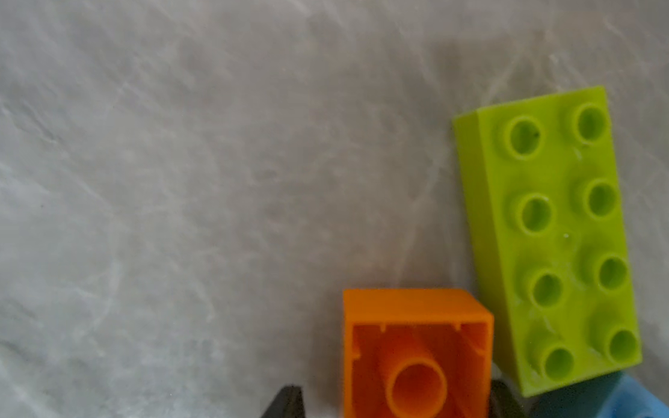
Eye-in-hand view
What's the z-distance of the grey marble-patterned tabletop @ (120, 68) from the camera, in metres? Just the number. 0.10
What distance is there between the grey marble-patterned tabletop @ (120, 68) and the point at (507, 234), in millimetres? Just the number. 98
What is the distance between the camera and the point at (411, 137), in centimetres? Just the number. 11
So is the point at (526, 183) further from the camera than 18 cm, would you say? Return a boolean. False
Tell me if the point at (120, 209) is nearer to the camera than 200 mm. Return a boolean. True
